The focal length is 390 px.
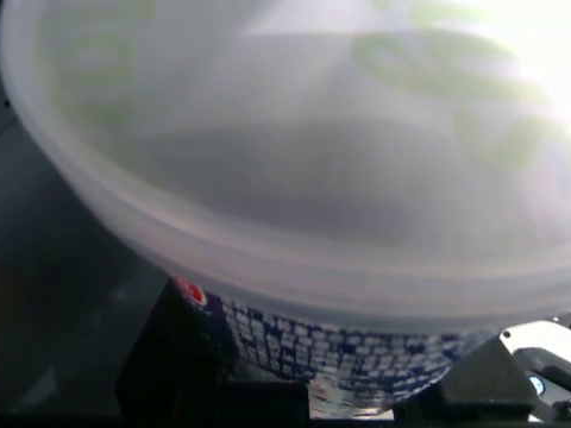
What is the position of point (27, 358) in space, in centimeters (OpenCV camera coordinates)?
(-14.9, 8.4, 21.7)

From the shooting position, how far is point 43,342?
222mm

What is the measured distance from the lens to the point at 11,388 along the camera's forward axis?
209 mm

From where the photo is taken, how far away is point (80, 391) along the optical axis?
0.21 meters

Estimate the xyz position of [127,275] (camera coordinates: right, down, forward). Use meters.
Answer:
(-0.102, 0.040, 0.248)

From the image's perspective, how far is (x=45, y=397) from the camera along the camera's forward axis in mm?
209

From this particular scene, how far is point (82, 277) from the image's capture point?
0.24 m

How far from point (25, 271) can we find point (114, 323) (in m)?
0.07

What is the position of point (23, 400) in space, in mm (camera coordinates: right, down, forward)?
(-145, 103, 207)

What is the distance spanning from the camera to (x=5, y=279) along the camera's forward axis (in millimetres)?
235

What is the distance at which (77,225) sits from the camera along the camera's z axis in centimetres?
25.9

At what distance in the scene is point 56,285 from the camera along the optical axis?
239 mm

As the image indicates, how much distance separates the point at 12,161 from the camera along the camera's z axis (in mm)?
273
